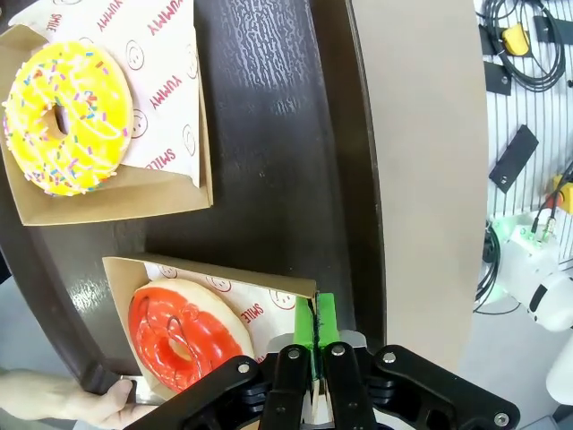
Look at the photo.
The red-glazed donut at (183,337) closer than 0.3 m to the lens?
Yep.

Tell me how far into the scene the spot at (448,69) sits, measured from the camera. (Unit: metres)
0.384

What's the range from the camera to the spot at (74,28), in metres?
0.147

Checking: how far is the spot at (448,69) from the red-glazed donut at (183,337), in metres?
0.454

